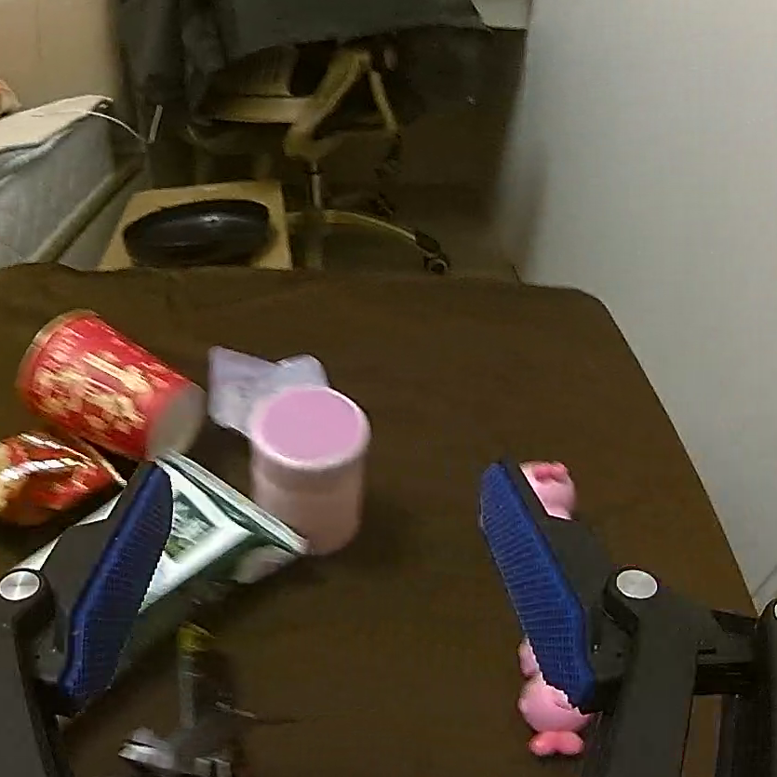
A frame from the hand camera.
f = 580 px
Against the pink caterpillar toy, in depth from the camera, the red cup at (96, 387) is farther.
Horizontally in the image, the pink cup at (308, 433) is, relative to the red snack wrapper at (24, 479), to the right.
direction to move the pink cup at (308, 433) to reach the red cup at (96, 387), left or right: left
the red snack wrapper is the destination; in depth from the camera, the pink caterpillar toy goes farther
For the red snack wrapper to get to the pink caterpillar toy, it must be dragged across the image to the right.
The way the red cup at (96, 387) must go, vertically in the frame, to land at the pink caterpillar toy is down.
